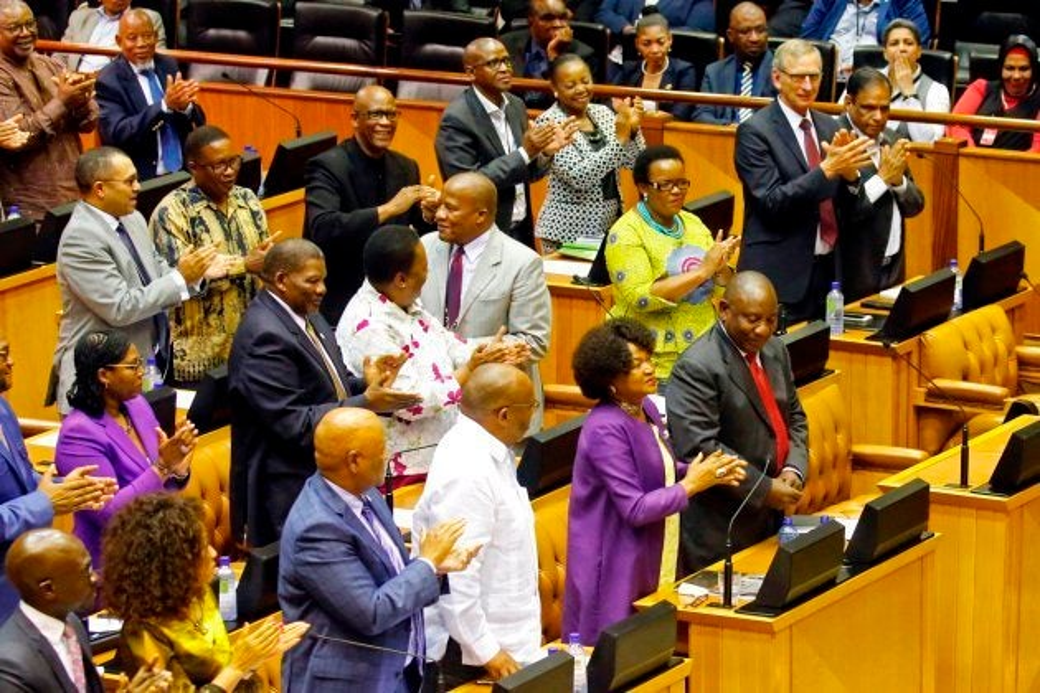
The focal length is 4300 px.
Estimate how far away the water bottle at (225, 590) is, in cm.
1073.3
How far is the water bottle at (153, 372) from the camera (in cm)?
1288.4
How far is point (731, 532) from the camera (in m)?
10.452
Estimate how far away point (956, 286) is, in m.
15.340
